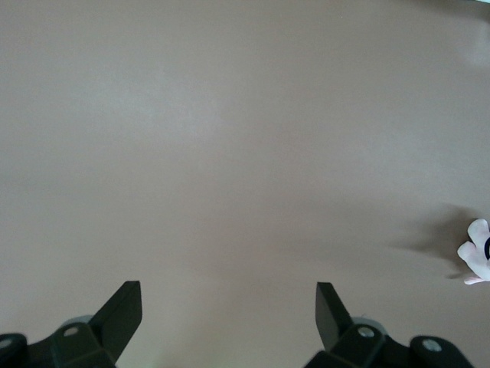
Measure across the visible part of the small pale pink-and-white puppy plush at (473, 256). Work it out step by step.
Real size ≈ 12.7 cm
Endpoints: (473, 221), (473, 283)
Size in pixels = 283 - 221 = 62 px
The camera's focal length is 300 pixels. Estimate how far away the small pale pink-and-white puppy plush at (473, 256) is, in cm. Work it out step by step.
Depth = focal length × real size / size in pixels = 300 × 12.7 / 62 = 61.5 cm
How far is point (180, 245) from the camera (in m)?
0.655
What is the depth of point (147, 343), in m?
0.687
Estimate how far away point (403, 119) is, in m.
0.612
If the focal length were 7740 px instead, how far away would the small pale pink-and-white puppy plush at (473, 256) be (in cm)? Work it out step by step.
Depth = focal length × real size / size in pixels = 7740 × 12.7 / 62 = 1585.5 cm
